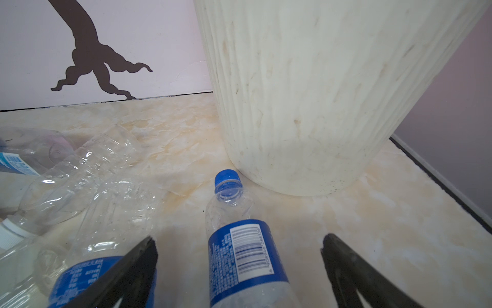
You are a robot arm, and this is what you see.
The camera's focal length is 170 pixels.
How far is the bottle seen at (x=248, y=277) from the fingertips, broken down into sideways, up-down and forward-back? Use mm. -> 5 millimetres to the right; 35 millimetres down; 4 millimetres forward
